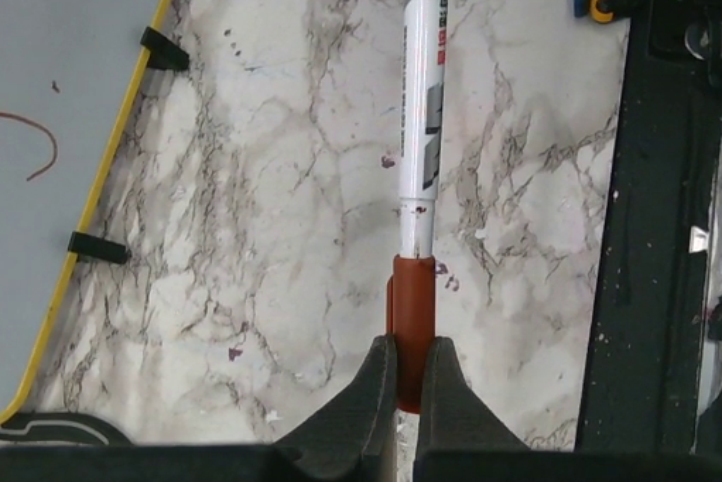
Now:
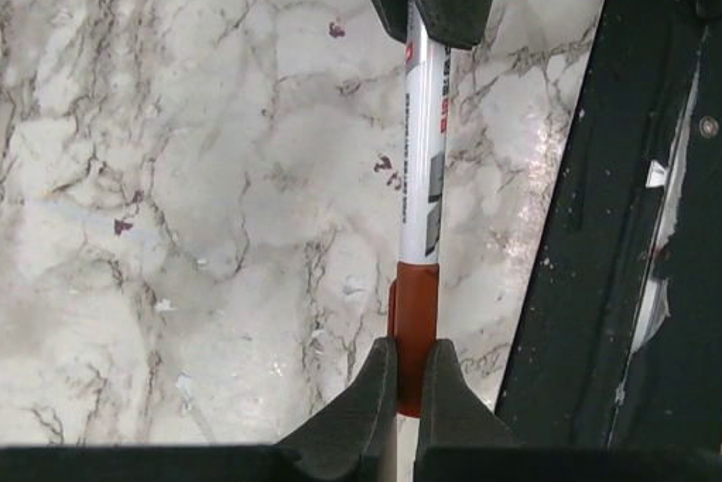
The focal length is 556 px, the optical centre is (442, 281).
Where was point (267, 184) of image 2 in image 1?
[345, 302]
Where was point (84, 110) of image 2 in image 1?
[199, 263]
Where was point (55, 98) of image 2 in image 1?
[178, 257]
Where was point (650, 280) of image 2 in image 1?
[707, 342]
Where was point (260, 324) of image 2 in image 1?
hidden
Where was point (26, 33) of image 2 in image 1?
[154, 210]
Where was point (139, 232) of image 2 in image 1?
[248, 356]
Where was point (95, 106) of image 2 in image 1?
[207, 258]
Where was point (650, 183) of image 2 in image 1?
[693, 248]
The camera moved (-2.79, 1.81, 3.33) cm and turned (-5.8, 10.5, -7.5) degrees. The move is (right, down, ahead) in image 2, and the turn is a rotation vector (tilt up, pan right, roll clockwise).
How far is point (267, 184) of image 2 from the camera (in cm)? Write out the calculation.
Same point in image 1: (345, 302)
Lens distortion: small
With the camera's turn undone = (345, 302) rotated by (5.8, -10.5, 7.5) degrees = (237, 225)
Disparity in y = 225 − 184 = 41 px
Pixels from centre = 225 − 281 = -56 px
Depth = (focal length × move down − pixels from centre × move ahead) ÷ disparity = (556 × 1.81 − (-56) × 3.33) ÷ 41 = (1006.36 − (-186.48)) ÷ 41 = 1192.84 ÷ 41 = 29.1 cm
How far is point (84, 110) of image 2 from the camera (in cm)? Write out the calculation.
Same point in image 1: (199, 263)
Lens distortion: small
With the camera's turn undone = (199, 263) rotated by (5.8, -10.5, 7.5) degrees = (71, 159)
Disparity in y = 159 − 110 = 49 px
Pixels from centre = 159 − 281 = -122 px
Depth = (focal length × move down − pixels from centre × move ahead) ÷ disparity = (556 × 1.81 − (-122) × 3.33) ÷ 49 = (1006.36 − (-406.26)) ÷ 49 = 1412.62 ÷ 49 = 28.8 cm
